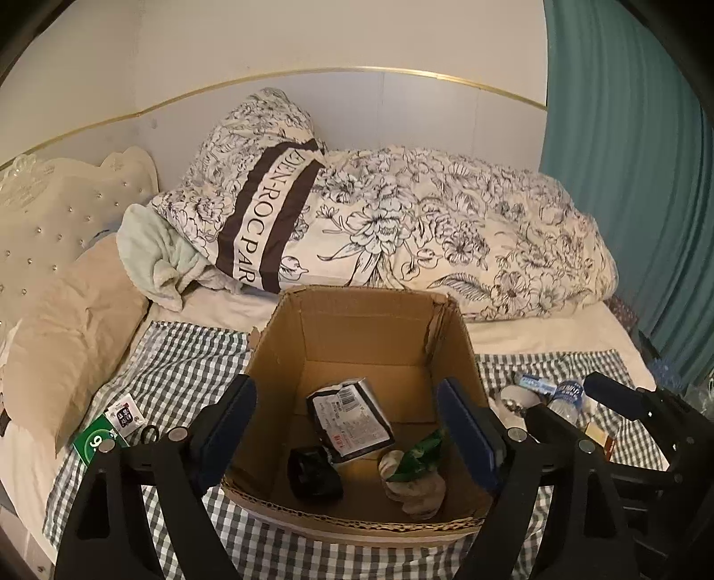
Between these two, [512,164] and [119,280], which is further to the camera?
[512,164]

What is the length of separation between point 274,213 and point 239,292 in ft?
0.74

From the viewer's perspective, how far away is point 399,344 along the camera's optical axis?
400 mm

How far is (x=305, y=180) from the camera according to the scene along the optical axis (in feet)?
1.58

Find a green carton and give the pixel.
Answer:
(96, 442)

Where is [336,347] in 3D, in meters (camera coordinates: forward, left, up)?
(0.417, 0.015, -0.063)

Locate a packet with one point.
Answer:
(350, 420)

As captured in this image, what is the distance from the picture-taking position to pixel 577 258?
51.0 cm

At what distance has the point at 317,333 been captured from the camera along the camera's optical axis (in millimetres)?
403

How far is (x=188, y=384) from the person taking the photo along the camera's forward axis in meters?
0.39

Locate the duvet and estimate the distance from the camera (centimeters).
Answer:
(447,242), 47.8 centimeters

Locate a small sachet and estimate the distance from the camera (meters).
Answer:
(126,412), 0.318 meters

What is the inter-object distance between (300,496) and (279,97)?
1.04 meters

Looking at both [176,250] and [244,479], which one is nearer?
[244,479]

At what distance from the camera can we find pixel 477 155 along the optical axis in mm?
942

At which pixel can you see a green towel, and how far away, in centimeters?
(151, 259), 49.4 centimeters

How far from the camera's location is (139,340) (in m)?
0.45

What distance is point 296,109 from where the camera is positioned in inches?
27.93

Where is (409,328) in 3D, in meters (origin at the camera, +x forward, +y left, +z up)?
(0.378, -0.089, -0.032)

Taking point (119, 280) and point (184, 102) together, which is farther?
point (184, 102)

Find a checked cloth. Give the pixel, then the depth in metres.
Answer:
(179, 360), 0.427 metres

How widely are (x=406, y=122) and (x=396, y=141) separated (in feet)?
0.31
